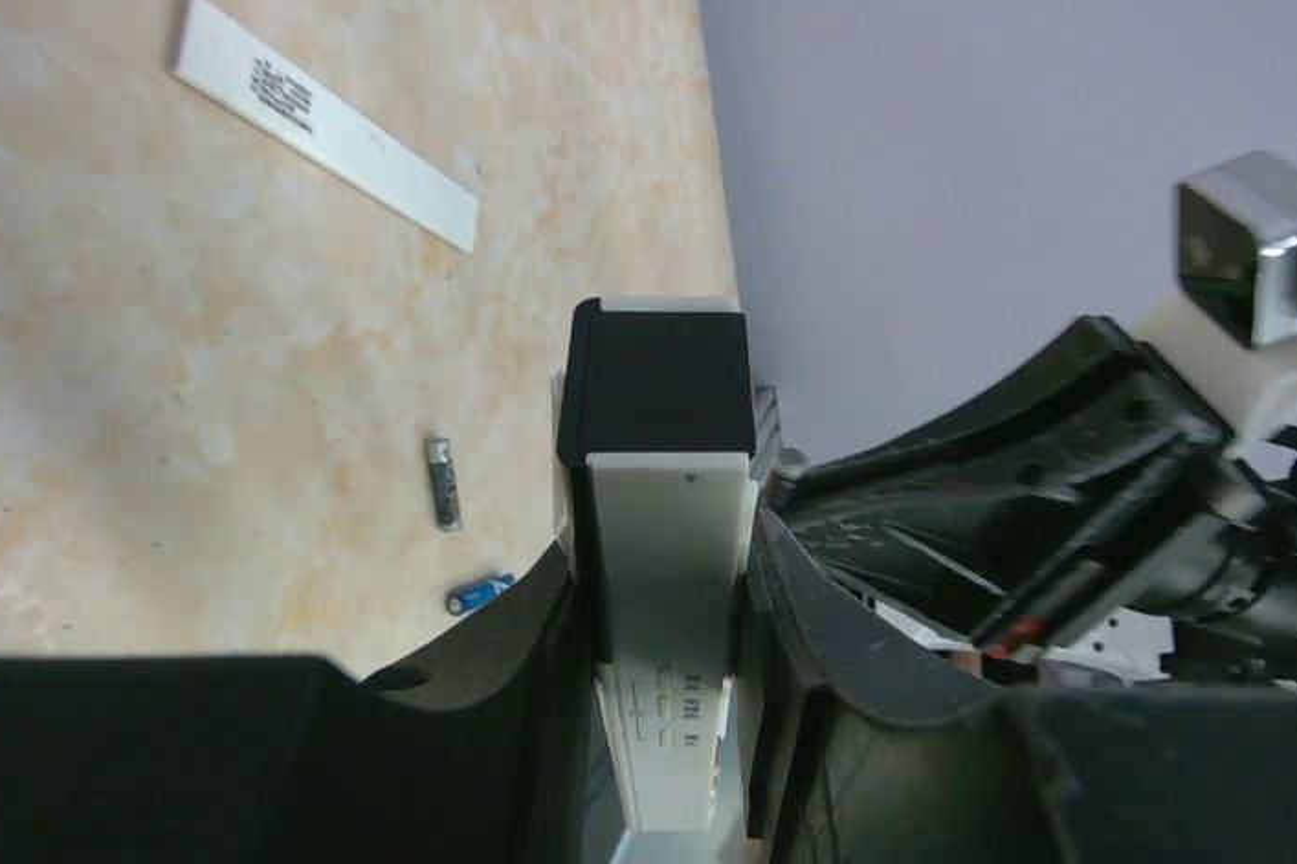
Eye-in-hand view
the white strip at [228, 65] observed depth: 0.26m
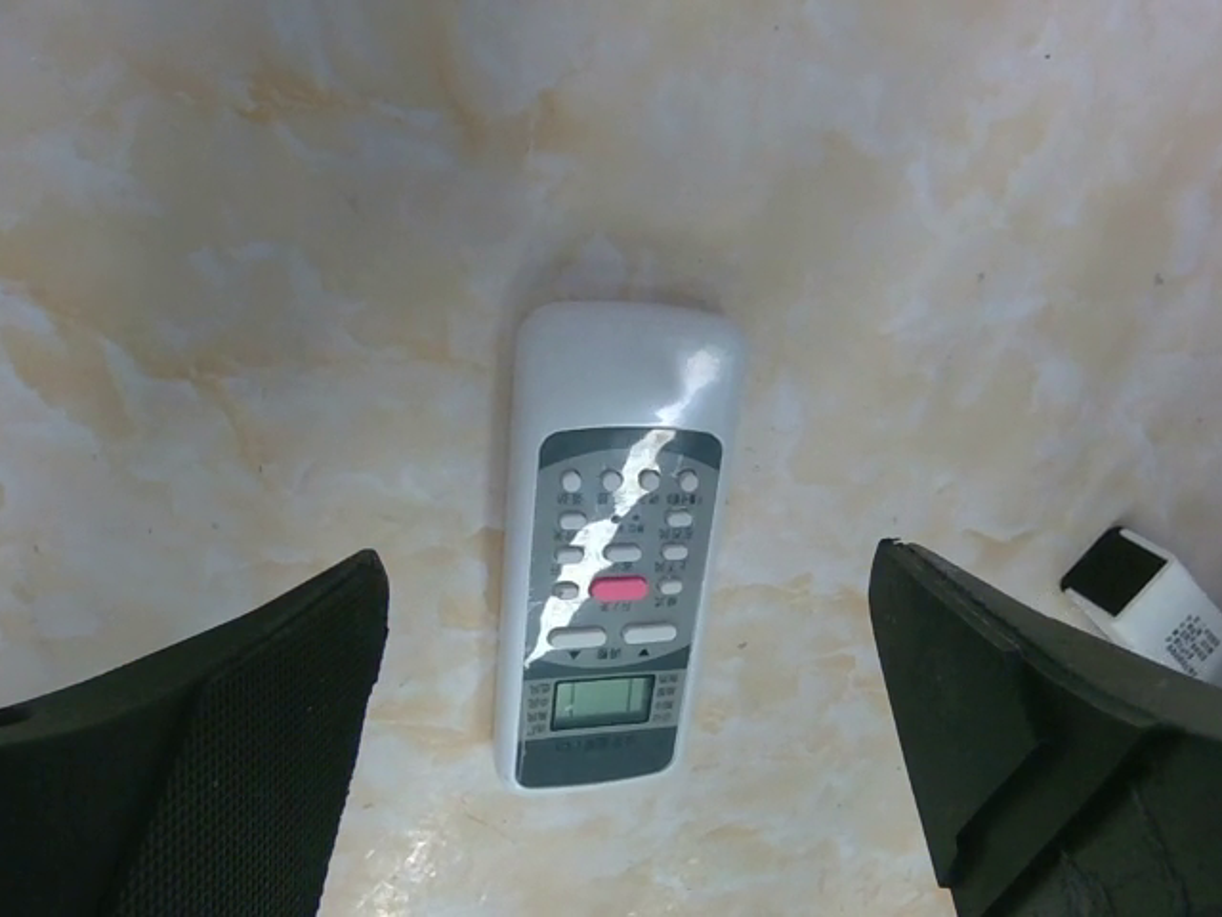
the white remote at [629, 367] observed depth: 0.19m
